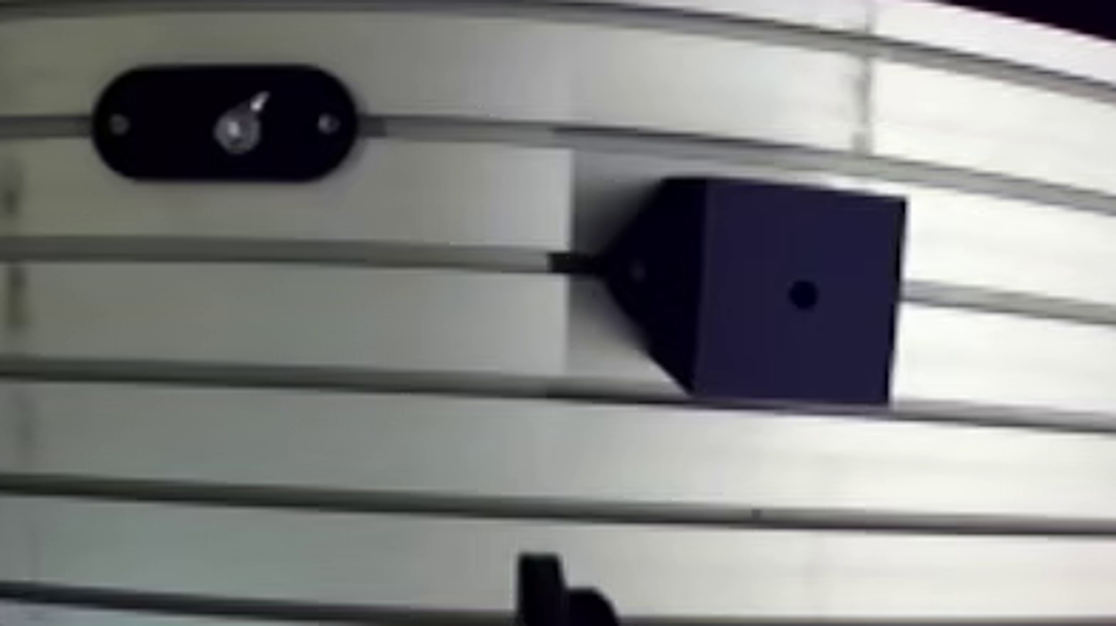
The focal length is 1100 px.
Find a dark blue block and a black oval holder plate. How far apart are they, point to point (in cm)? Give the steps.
Dark blue block: pixel (750, 268), depth ~ 35.3 cm
Black oval holder plate: pixel (166, 103), depth ~ 39.5 cm
Offset in the image plane ~ 22.2 cm
Depth offset = 39.5 - 35.3 = 4.2 cm
Straight-line distance = sqrt(offset in the image plane**2 + depth offset**2) = sqrt(22.2**2 + 4.2**2) = 22.6 cm
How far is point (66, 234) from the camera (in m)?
0.417
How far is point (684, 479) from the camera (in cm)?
44.4
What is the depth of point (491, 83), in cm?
40.4
